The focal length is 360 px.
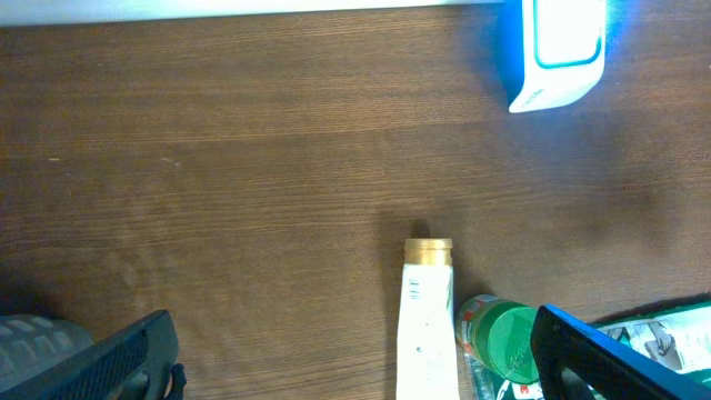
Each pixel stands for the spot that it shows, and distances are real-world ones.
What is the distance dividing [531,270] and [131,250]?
0.43m

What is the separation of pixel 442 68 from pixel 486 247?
8.47 inches

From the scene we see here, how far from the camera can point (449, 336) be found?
13.69 inches

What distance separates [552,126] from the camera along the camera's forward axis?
1.405ft

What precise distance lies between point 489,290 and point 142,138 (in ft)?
1.36

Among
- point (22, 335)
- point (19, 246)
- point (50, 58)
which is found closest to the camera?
point (22, 335)

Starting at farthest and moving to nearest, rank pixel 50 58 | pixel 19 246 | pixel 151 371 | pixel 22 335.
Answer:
pixel 50 58 → pixel 19 246 → pixel 22 335 → pixel 151 371

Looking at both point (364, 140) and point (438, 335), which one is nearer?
point (438, 335)

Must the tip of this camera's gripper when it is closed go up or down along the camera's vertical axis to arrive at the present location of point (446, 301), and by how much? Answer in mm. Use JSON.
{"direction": "down", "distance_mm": 64}

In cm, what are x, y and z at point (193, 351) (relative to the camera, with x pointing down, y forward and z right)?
(15.5, 36.7, -16.7)

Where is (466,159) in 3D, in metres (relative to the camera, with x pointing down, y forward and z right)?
(-0.048, 0.415, 0.125)

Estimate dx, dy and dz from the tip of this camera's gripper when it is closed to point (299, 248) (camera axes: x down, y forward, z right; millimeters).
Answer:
(17, 293, -61)

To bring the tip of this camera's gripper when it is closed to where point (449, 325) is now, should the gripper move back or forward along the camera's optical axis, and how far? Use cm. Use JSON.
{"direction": "forward", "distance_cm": 25.3}

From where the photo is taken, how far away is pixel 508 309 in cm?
31.2

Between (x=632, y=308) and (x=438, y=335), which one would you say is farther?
(x=632, y=308)

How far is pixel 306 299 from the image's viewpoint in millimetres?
382

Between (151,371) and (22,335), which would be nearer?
(151,371)

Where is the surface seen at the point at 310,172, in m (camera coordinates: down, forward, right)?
(-0.031, 0.400, -0.051)

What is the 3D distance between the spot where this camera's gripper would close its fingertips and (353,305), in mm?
300

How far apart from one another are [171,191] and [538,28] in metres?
0.41

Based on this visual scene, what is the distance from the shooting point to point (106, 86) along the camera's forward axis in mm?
397

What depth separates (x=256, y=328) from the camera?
37.4cm

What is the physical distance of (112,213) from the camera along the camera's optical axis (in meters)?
0.38

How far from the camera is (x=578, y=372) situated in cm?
7.7

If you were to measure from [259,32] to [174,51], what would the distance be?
3.84 inches

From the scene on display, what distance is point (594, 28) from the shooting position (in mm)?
361

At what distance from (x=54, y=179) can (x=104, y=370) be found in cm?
41.7
